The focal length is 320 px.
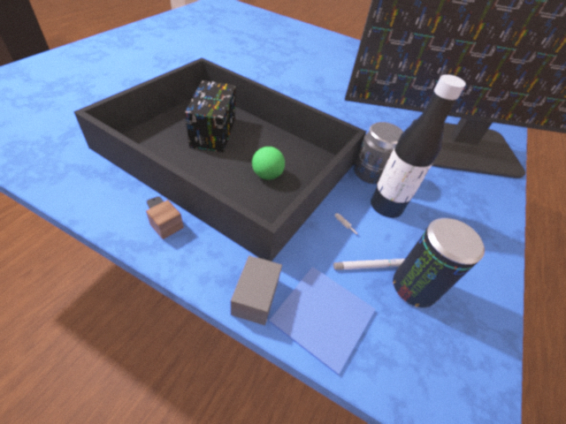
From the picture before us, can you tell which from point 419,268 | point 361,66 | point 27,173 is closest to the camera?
point 419,268

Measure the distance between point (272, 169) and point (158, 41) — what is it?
24.98 inches

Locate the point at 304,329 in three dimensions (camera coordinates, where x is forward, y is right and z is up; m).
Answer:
(0.401, 0.027, -0.147)

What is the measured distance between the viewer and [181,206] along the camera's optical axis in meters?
0.509

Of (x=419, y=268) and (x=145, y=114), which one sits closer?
(x=419, y=268)

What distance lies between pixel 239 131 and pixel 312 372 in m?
0.473

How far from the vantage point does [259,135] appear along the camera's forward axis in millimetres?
661

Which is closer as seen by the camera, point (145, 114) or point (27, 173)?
point (27, 173)

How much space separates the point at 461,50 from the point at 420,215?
0.986ft

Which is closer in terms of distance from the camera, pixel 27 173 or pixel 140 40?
pixel 27 173

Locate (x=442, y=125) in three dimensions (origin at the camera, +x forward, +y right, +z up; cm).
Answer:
(43.4, 21.6, 11.6)

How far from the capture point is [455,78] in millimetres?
406

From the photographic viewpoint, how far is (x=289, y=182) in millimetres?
578

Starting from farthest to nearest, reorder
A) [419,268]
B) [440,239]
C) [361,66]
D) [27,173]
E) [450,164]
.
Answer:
1. [450,164]
2. [361,66]
3. [27,173]
4. [419,268]
5. [440,239]

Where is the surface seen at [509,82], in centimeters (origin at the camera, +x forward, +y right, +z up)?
(60.1, 42.4, 24.2)

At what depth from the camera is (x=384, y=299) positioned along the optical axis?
1.471 feet

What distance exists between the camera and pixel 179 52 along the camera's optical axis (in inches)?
34.29

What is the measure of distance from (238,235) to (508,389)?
0.388 metres

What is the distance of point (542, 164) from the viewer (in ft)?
5.994

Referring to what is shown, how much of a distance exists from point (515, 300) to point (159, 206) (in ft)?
1.763

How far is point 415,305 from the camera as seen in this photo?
0.438m

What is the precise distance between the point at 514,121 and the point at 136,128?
0.762 meters

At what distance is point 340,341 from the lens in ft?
1.302
